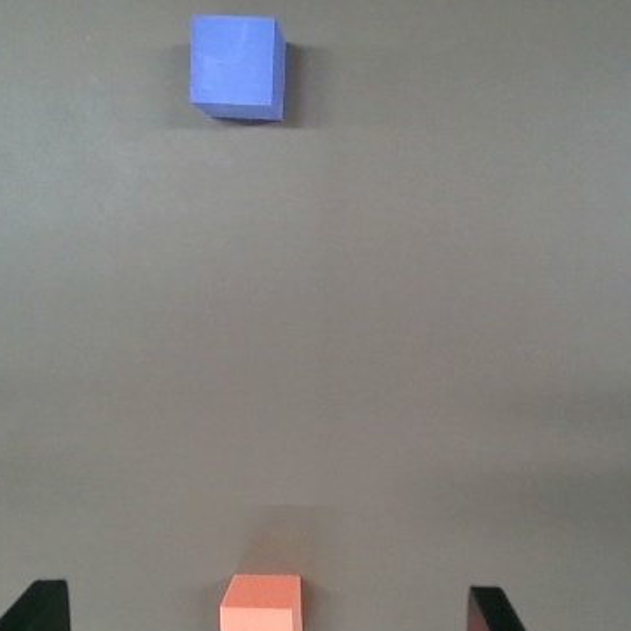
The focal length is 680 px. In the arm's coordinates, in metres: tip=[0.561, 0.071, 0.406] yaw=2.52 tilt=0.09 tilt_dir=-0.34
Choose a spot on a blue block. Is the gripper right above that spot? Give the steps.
Blue block: pixel (238, 51)
Where the gripper would land: (343, 354)
Gap right in the image ≈ -0.069 m
Gap up in the image ≈ 0.226 m
Image right, in the arm's axes = (cos(yaw), sin(yaw)) = (cos(2.52), sin(2.52)) = (-0.813, 0.582)
Image up, in the arm's axes = (-sin(yaw), cos(yaw)) = (-0.582, -0.813)
Move = gap right × image right + gap up × image up = -0.069 × (-0.813, 0.582) + 0.226 × (-0.582, -0.813) = (-0.075, -0.224) m
Target = tip + move = (0.561, 0.071) + (-0.075, -0.224) = (0.486, -0.153) m
Distance to move = √((-0.075)² + (-0.224)²) = 0.236 m
Lined up (within 0.02 m)? 0.236 ≥ 0.02, so no
